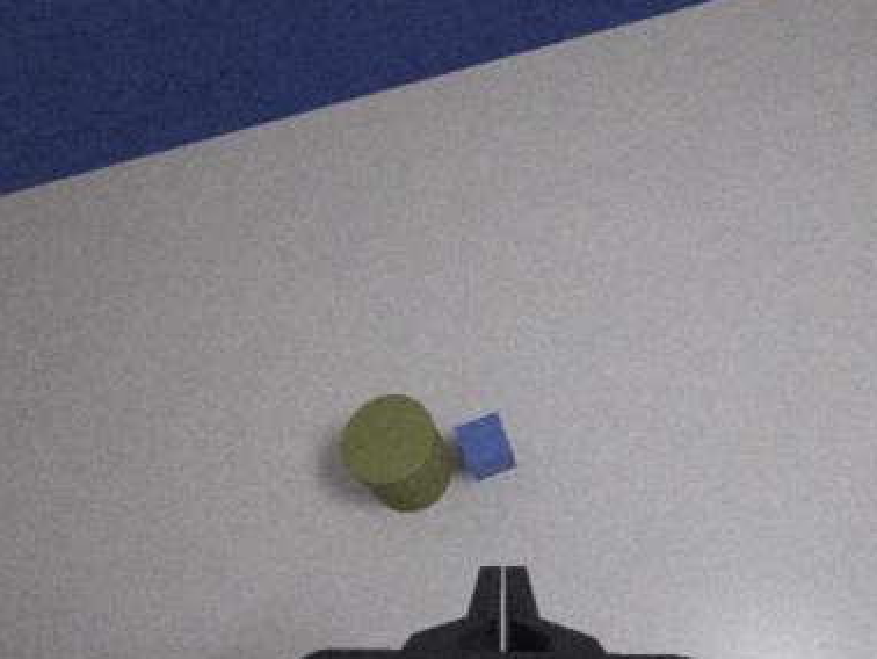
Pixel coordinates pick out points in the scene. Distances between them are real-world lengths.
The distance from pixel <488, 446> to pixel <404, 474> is 59 mm.
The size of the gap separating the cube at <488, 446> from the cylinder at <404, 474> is 10 mm.
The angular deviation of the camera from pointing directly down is 35 deg.
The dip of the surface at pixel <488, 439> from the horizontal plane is 0 deg.
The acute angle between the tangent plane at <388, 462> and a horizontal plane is 0 deg.
